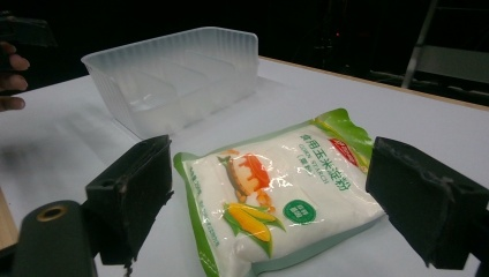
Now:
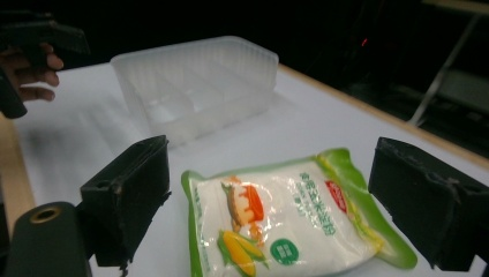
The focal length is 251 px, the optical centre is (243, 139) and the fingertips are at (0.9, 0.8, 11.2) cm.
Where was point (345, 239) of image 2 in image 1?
[362, 190]
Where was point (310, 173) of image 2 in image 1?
[312, 134]
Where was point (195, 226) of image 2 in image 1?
[195, 205]
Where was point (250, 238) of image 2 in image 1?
[259, 205]
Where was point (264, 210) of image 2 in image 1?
[269, 176]
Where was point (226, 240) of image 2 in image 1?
[233, 212]
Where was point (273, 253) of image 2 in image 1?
[288, 215]
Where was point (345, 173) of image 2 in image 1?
[347, 132]
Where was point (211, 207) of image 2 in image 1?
[210, 182]
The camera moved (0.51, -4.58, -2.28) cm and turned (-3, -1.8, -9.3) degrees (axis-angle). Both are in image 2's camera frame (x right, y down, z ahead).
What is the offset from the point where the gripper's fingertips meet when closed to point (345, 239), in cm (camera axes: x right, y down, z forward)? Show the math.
Match in image 1: (362, 190)
Lens distortion: small
Without the rotation = (362, 190) rotated by (3, 1.8, 9.3) degrees = (362, 196)
Parallax in y = 196 - 239 = -43 px
Pixels from centre = 196 - 139 = 57 px
Depth = (focal length * move down - pixels from centre * move ahead) / parallax = (251 * (-4.58) - 57 * (-2.28)) / (-43) = (-1149.58 - (-129.96)) / (-43) = -1019.62 / (-43) = 23.7 cm
Right of the camera = (x - centre x) * depth / focal length = (345 - 243) * 23.7 / 251 = 9.6 cm
Down from the camera = (y - centre y) * depth / focal length = (239 - 139) * 23.7 / 251 = 9.4 cm
Offset = (right, down, depth) - fingertips = (9.6, 9.4, 23.7) - (0.9, 0.8, 11.2) = (8.7, 8.6, 12.5) cm
Between the fingers? no
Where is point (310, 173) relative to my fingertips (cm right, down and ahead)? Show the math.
Match in image 1: (312, 134)
Lens distortion: small
Without the rotation = (312, 134) rotated by (3, 1.8, 9.3) degrees = (322, 133)
Parallax in y = 133 - 173 = -40 px
Pixels from centre = 133 - 139 = -6 px
Depth = (focal length * move down - pixels from centre * move ahead) / parallax = (251 * (-4.58) - (-6) * (-2.28)) / (-40) = (-1149.58 - 13.68) / (-40) = -1163.26 / (-40) = 29.1 cm
Right of the camera = (x - centre x) * depth / focal length = (310 - 243) * 29.1 / 251 = 7.8 cm
Down from the camera = (y - centre y) * depth / focal length = (173 - 139) * 29.1 / 251 = 3.9 cm
Offset = (right, down, depth) - fingertips = (7.8, 3.9, 29.1) - (0.9, 0.8, 11.2) = (6.9, 3.1, 17.9) cm
Between the fingers? no
